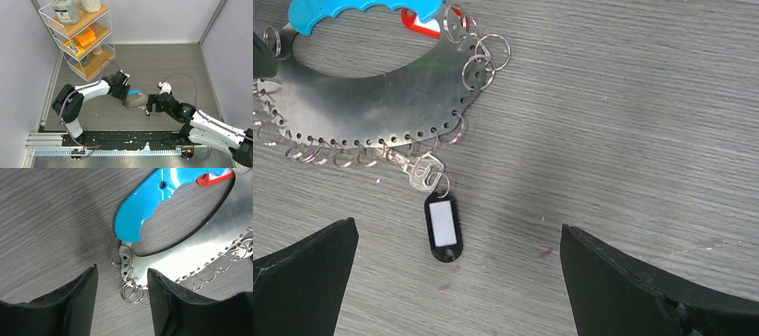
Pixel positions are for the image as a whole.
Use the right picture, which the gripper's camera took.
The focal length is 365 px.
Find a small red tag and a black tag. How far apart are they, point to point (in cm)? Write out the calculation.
Small red tag: pixel (421, 27), depth ≈ 24.3 cm
Black tag: pixel (444, 229), depth ≈ 24.4 cm
Offset in the image plane ≈ 13.7 cm
Depth offset = 24.4 - 24.3 = 0.1 cm
Distance = √(offset in the image plane² + depth offset²) = √(13.7² + 0.1²) = 13.7 cm
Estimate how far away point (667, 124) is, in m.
0.216
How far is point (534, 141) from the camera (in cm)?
23.3
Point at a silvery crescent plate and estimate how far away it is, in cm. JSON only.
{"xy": [379, 108], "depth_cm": 25.3}
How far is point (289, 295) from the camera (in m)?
0.095
